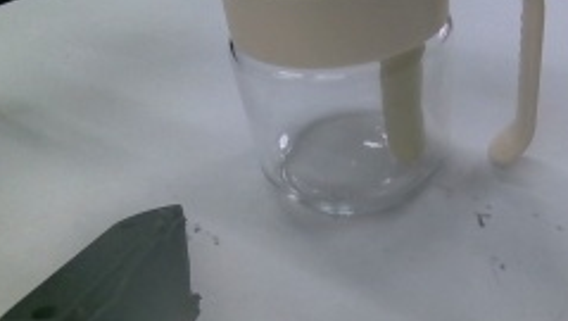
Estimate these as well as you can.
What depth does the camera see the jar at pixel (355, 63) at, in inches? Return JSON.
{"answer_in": 6.3}

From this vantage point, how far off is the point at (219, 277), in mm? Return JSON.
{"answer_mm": 199}

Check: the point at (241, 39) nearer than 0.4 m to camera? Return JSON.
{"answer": true}

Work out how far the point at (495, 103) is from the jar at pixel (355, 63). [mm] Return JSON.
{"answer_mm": 128}

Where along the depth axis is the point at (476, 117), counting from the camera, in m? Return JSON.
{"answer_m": 0.248}

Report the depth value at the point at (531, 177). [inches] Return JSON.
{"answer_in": 8.2}

